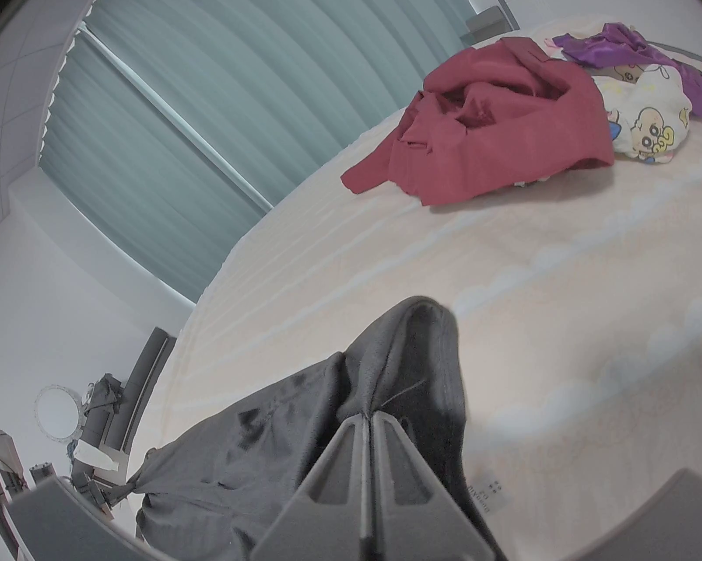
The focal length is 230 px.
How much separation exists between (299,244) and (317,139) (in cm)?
119.6

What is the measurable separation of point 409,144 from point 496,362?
242 mm

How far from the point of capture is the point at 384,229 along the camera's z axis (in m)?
0.252

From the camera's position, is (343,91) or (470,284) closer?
(470,284)

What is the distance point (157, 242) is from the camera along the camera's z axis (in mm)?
1699

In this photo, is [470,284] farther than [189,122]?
No

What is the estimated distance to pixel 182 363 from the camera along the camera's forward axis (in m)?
0.555

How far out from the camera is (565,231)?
10.9 centimetres

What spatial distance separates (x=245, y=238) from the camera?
1.263m

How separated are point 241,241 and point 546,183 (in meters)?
1.472

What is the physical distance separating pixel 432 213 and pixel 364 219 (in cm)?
11.2

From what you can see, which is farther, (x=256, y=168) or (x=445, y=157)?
(x=256, y=168)

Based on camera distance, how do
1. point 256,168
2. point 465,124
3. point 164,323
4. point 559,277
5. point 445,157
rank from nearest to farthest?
point 559,277
point 445,157
point 465,124
point 256,168
point 164,323

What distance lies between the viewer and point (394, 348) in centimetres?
11.9

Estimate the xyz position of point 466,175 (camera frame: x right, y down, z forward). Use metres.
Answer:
(0.086, -0.081, 0.152)

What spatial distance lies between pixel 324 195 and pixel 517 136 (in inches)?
19.61

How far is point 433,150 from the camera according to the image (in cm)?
19.1

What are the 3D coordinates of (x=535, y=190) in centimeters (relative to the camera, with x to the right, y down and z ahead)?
(14.5, -7.5, 14.2)

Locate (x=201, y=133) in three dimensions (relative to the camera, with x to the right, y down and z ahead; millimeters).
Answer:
(-1012, -1003, 1228)

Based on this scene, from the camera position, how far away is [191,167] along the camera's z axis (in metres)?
1.373

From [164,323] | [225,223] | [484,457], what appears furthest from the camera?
[164,323]

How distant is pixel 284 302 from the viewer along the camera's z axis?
12.07 inches

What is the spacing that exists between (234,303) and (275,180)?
125.0 centimetres
